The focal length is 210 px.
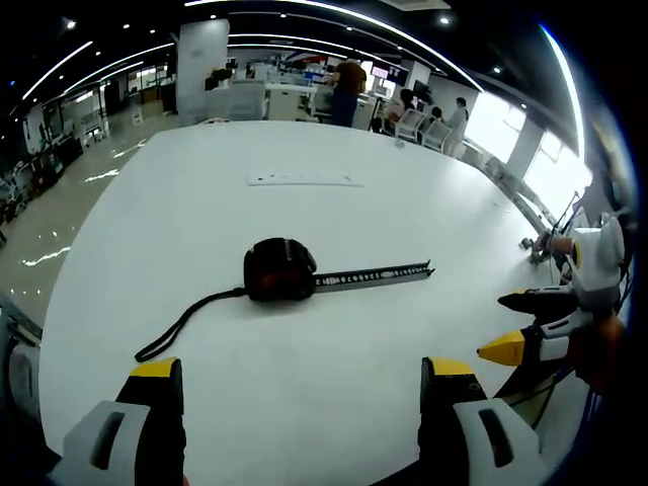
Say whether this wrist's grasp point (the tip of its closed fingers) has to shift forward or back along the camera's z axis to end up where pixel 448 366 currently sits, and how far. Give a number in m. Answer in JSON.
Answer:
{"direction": "back", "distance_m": 0.036}

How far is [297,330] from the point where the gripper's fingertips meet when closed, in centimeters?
15.5

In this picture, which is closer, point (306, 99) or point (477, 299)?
point (477, 299)

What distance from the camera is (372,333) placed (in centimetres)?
27.6

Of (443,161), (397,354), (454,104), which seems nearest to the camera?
(397,354)

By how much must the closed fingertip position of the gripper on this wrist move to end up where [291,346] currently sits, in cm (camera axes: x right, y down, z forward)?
(-2.6, 5.2, 13.4)

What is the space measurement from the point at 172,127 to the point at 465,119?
525.4cm

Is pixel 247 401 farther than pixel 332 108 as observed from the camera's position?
No

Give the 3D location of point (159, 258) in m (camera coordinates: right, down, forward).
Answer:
(-0.249, 0.002, 0.294)

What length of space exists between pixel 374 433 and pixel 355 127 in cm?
374.2

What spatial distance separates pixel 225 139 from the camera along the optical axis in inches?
25.25

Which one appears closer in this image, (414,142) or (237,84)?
(237,84)

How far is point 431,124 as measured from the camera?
8.652 ft

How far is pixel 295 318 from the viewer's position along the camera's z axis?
27.6 centimetres

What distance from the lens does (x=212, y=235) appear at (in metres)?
0.345

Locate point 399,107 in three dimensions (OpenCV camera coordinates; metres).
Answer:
(1.364, -2.260, 2.444)

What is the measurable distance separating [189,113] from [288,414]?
3.699 metres

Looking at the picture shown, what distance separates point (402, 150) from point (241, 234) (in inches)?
37.48

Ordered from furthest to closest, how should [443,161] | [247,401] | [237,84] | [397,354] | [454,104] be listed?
[454,104], [237,84], [443,161], [397,354], [247,401]

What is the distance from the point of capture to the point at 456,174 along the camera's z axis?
912 mm

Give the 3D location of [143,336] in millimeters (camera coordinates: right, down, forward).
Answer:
(-224, 107, 211)

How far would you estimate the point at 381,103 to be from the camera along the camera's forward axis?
2806mm

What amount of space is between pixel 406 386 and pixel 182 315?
0.315 m

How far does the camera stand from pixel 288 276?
24.6 cm

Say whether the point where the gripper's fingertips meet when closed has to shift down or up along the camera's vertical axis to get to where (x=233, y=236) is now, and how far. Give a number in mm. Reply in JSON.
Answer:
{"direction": "up", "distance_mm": 94}

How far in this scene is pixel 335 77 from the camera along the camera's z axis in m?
2.218

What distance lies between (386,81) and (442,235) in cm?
379.2
